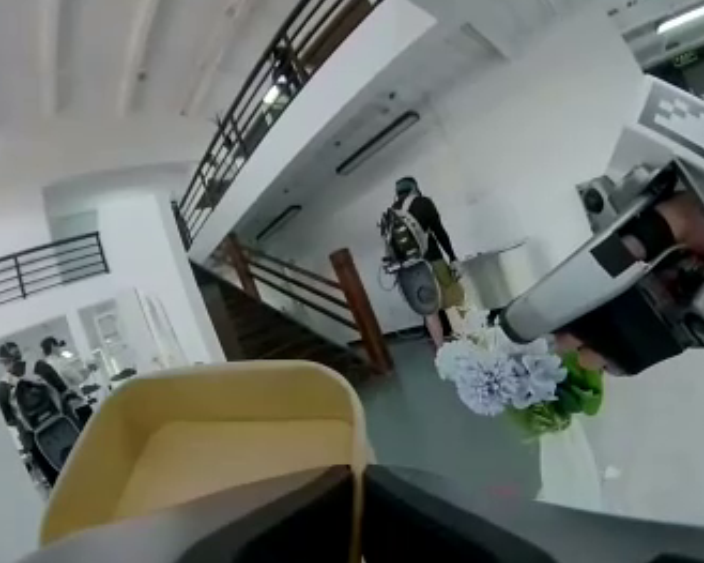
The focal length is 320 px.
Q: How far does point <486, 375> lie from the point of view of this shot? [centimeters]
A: Approx. 28.4 cm.
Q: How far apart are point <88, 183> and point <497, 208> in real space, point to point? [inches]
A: Approx. 245.3 in.
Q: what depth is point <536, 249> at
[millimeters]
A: Approx. 2853 mm.
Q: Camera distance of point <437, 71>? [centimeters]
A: Approx. 280.3 cm.
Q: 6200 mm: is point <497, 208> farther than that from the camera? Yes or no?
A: No.
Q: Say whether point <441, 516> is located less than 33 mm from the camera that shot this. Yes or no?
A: No.
